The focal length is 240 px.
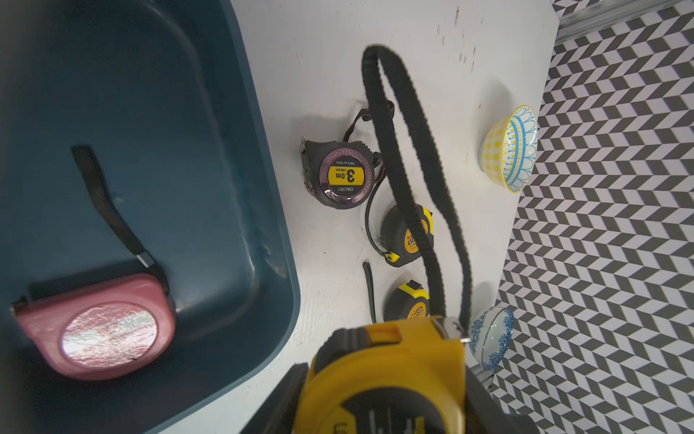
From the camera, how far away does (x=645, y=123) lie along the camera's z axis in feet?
1.49

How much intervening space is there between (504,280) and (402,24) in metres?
0.60

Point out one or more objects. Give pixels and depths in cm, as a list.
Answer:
- pink tape measure [98,327]: 16.0 cm
- yellow tape measure [387,376]: 7.0 cm

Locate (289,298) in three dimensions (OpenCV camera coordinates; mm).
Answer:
(-56, 54, 194)

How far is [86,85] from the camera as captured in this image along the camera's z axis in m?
0.15

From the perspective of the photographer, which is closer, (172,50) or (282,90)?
(172,50)

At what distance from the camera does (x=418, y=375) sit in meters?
0.07

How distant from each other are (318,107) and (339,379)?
0.24m

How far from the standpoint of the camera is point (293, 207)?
24.9 cm

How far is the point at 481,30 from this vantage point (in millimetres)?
382

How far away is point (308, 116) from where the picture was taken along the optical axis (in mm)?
242

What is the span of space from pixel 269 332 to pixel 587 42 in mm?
785

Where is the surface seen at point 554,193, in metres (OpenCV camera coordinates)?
(0.448, -0.072, 0.560)

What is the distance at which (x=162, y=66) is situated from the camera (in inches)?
6.53

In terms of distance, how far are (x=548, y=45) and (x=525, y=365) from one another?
71.4cm

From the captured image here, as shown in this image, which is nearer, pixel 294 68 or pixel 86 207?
pixel 86 207

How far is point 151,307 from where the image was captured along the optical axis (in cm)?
17.5

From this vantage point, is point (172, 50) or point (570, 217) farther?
point (570, 217)
